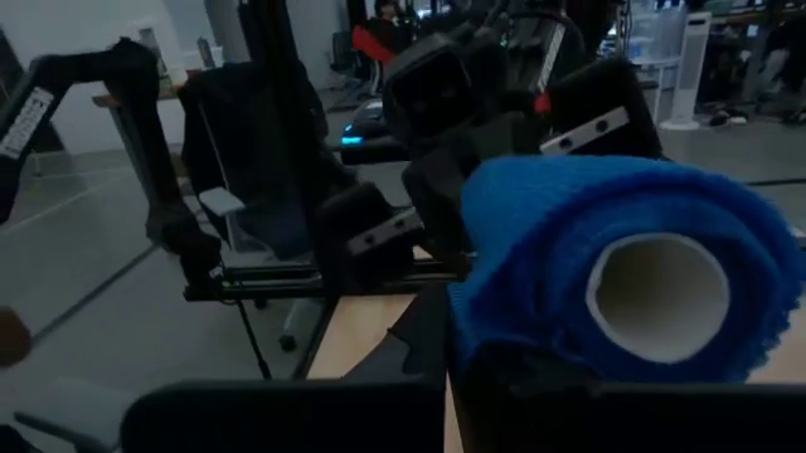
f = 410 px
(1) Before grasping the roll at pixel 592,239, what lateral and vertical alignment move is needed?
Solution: Translate 0.9 inches to the right and 1.1 inches up.
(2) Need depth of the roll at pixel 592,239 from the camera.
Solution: I'd estimate 2.8 inches.
